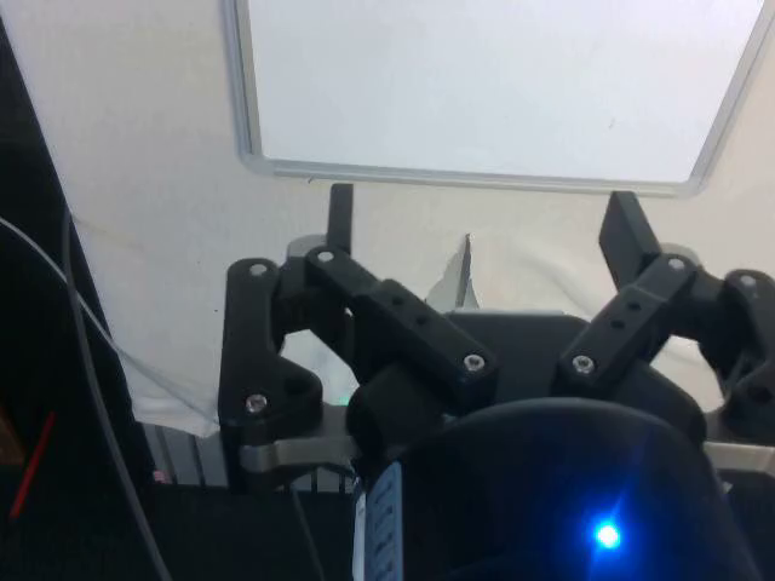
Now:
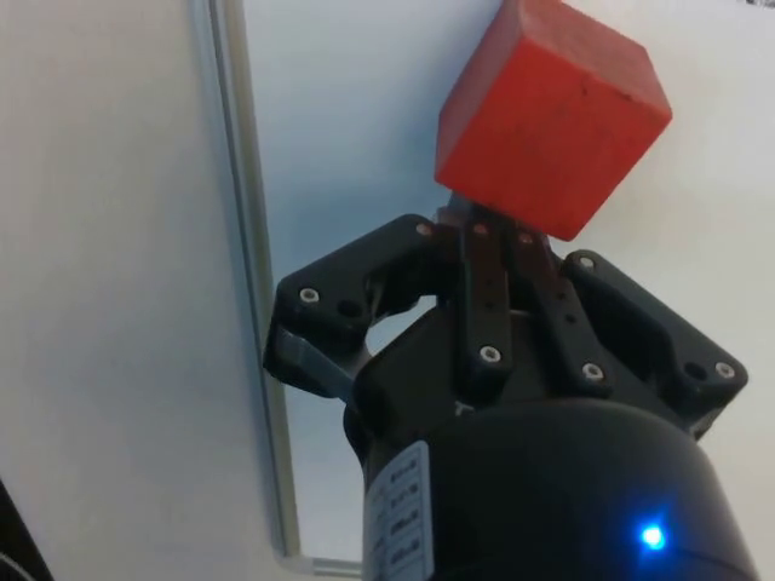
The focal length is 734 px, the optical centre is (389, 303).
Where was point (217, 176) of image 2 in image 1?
out of view
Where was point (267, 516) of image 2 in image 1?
[229, 121]
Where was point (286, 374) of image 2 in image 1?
on the gripper
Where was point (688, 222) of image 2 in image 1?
out of view
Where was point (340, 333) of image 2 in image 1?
moved
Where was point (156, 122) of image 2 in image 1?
out of view
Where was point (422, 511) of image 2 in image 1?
on the gripper
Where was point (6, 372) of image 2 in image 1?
out of view
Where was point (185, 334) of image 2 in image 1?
out of view
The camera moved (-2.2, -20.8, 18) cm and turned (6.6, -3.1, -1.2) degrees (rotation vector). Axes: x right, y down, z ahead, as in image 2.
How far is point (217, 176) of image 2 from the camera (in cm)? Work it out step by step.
In image 1: out of view, so can't triangulate
Depth by eye ≈ 29.0 cm
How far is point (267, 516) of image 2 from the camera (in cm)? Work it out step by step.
In image 1: (229, 121)
Lens distortion: small
Corrected for the turn = (229, 121) rotated by (-6.6, 3.1, 1.2) degrees = (276, 207)
Disparity in y = 207 − 516 = -309 px
Pixels from centre = 207 − 303 = -96 px
Depth = (focal length × move down − pixels from centre × move ahead) / disparity = (734 × (-20.8) − (-96) × 18) / (-309) = (-15267.2 − (-1728)) / (-309) = -13539.2 / (-309) = 43.8 cm
